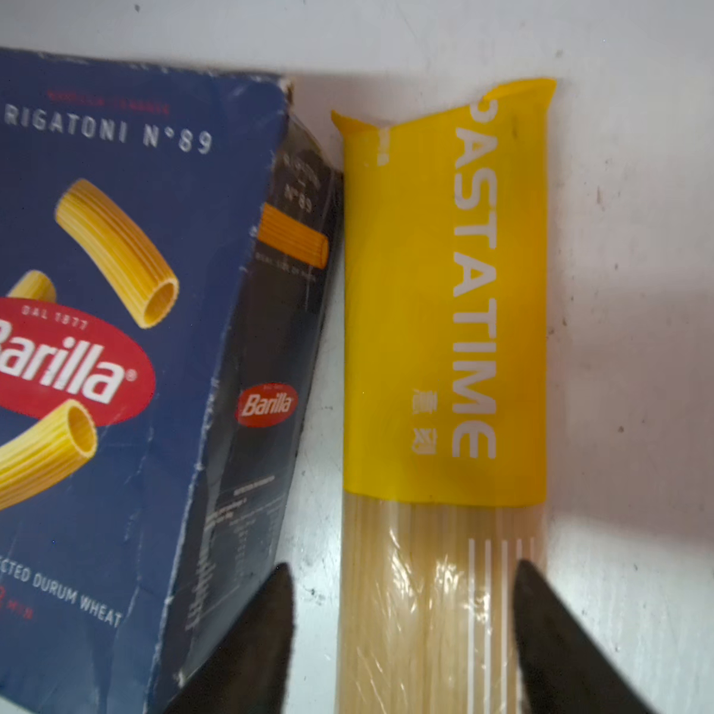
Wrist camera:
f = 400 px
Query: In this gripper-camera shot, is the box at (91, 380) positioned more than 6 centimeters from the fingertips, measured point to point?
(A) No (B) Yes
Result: (B)
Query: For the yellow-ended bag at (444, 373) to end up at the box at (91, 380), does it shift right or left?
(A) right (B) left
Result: (B)
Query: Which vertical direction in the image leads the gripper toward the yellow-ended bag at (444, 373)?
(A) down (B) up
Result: (B)
